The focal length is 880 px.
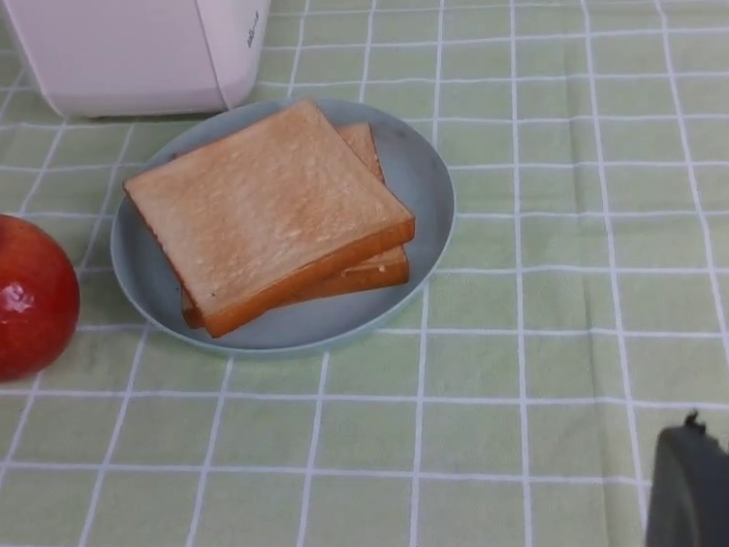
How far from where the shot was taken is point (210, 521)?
38.5 cm

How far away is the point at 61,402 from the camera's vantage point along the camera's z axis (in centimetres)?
43.5

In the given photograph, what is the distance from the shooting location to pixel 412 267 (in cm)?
45.7

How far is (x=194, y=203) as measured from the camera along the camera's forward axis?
18.24 inches

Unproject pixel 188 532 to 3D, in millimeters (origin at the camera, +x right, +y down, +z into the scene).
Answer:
(-76, 113, 383)

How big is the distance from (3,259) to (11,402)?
0.263ft

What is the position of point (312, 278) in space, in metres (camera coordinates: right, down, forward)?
(-0.025, 0.003, 0.432)

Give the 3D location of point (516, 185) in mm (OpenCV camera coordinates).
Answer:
(85, -49, 494)

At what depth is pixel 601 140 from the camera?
1.668 feet

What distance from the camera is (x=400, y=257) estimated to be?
444mm

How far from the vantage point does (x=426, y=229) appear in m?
0.471

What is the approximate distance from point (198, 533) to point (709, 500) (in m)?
0.324

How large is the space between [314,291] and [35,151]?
23.0 centimetres

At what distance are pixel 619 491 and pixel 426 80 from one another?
0.295 metres

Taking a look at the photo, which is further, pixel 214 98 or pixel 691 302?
pixel 214 98

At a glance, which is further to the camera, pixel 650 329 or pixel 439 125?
pixel 439 125

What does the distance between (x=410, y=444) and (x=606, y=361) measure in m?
0.101

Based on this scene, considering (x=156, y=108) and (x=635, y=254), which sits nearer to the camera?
(x=635, y=254)

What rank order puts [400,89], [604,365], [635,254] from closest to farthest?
[604,365], [635,254], [400,89]

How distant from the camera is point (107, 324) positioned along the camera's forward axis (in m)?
0.463

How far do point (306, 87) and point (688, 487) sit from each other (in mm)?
504

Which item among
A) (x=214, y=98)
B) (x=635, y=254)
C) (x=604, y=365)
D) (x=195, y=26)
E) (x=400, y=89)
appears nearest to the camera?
(x=604, y=365)

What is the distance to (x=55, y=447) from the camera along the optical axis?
41.9cm
